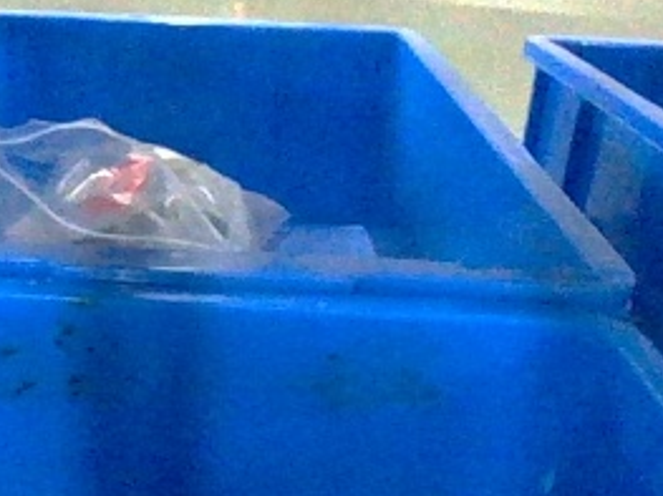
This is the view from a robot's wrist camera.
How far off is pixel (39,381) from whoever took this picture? About 38.0 cm.
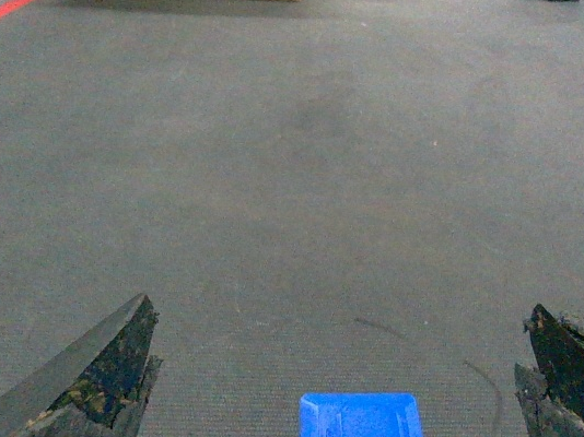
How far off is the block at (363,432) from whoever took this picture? About 14.1 cm.
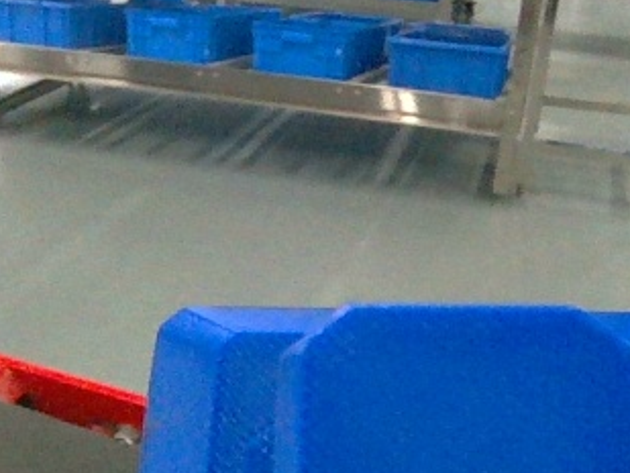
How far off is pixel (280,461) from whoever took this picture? About 6.0 cm.
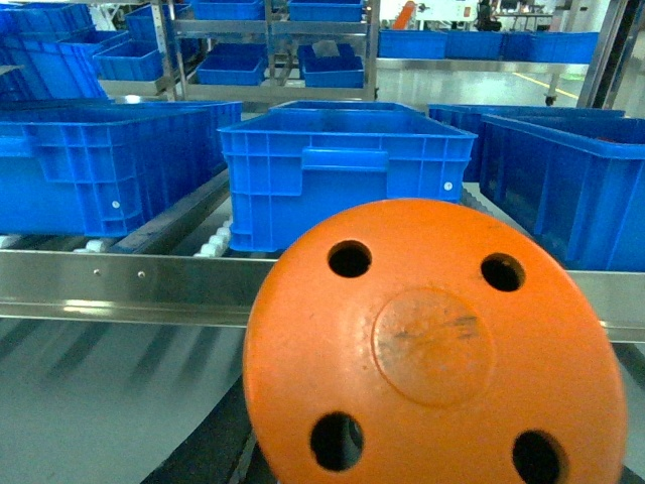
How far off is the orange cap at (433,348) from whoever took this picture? About 7.3 cm.
